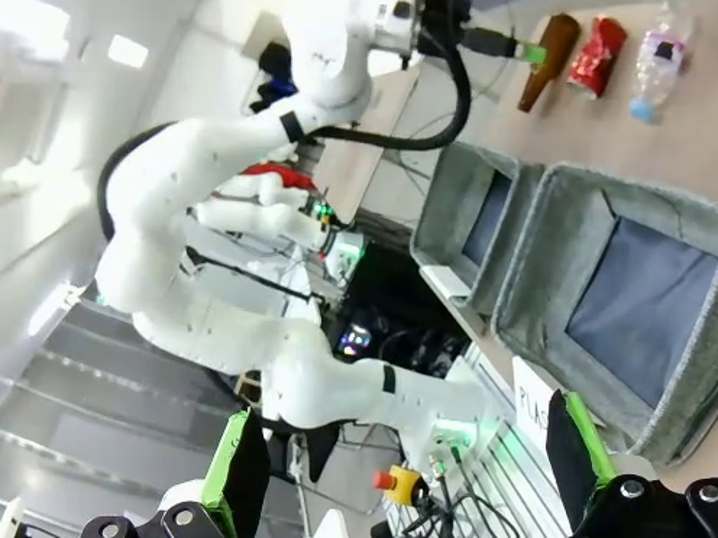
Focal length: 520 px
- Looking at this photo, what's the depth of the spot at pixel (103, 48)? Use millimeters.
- 3777 mm, roughly.
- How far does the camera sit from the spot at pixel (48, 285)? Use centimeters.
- Its depth is about 441.6 cm.
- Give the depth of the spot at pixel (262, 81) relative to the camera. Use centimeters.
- 570.7 cm or so.
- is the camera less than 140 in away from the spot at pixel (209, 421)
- no
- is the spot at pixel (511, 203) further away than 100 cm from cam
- no
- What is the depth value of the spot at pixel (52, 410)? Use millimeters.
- Somewhere near 3889 mm.
